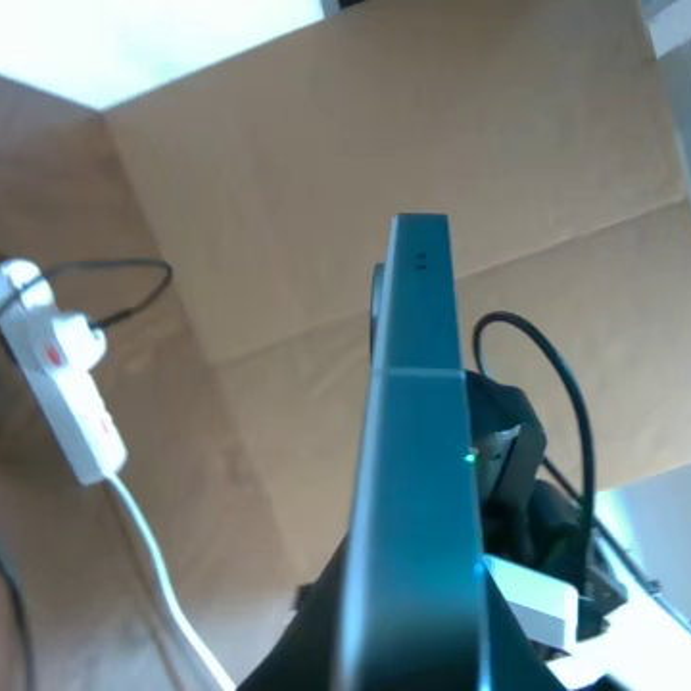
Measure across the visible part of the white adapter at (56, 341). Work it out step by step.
True span ≈ 20.7 cm
Edges: (14, 259), (120, 465)
Span in the image = √((120 - 14)² + (465 - 259)²) = 232 px
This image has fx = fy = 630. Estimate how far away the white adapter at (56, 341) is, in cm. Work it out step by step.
Distance = focal length · true span / span in the image = 630 · 20.7 / 232 = 56.2 cm
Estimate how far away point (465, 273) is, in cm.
94.2
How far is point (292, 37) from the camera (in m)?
0.864
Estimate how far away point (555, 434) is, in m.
1.001
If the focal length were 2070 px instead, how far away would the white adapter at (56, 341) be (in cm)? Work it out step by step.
Distance = focal length · true span / span in the image = 2070 · 20.7 / 232 = 184.7 cm
